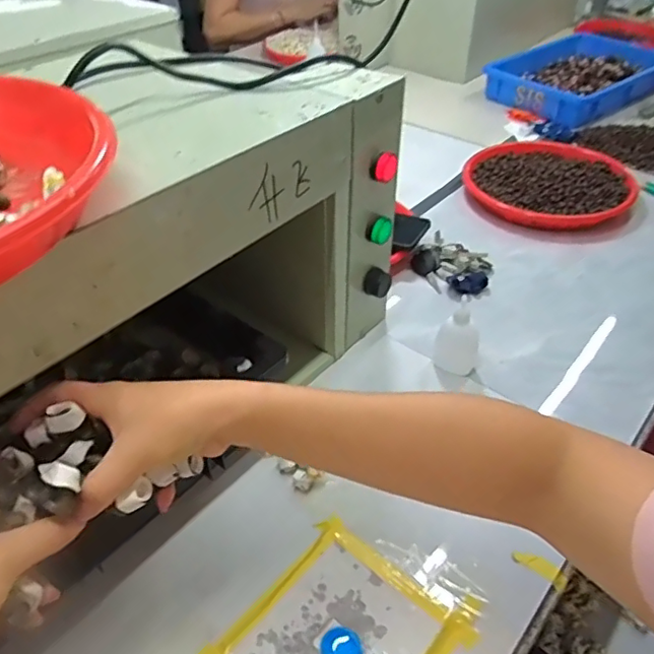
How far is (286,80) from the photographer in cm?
51.6

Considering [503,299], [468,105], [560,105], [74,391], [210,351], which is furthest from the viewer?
[468,105]

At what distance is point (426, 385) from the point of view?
64.4 cm

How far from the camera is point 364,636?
0.42 meters

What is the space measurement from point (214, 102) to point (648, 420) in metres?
0.51

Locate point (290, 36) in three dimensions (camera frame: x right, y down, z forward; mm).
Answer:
(-90, -721, 1451)

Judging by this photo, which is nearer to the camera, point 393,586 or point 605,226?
point 393,586

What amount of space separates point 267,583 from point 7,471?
226 mm

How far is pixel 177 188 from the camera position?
0.38 metres

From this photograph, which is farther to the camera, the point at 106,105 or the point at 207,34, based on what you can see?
the point at 207,34

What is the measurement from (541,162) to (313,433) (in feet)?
2.59

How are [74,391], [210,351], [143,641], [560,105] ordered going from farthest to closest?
[560,105], [210,351], [143,641], [74,391]

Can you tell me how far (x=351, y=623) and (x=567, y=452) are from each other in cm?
21.5

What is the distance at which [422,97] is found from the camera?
4.585 ft

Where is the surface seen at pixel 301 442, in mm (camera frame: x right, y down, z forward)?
(-16, 70, 346)

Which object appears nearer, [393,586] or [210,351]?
[393,586]

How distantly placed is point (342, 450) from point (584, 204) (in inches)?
27.21

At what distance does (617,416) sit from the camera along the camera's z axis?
1.952 feet

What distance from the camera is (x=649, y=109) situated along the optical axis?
3.865ft

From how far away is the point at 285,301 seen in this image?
2.143 feet

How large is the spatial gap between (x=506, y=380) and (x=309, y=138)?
1.103 ft

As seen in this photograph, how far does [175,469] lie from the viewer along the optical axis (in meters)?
0.37

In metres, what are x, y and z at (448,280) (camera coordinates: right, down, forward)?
(0.158, -0.060, 0.753)
